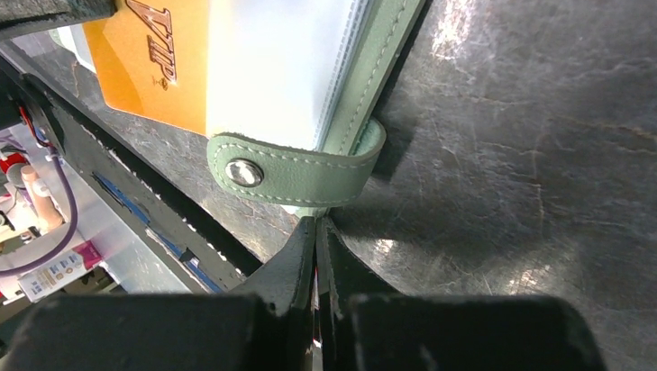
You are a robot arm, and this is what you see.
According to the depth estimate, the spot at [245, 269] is 24.5 cm from the camera.
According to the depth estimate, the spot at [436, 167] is 10.2 cm from the camera.
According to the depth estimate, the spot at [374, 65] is 9.0 cm from the camera.
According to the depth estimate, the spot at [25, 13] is 11.6 cm from the camera.
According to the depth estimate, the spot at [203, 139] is 18.6 cm from the camera.
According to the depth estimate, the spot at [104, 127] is 32.4 cm from the camera.
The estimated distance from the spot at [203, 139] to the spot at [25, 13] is 8.3 cm.
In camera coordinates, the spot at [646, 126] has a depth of 6.8 cm.
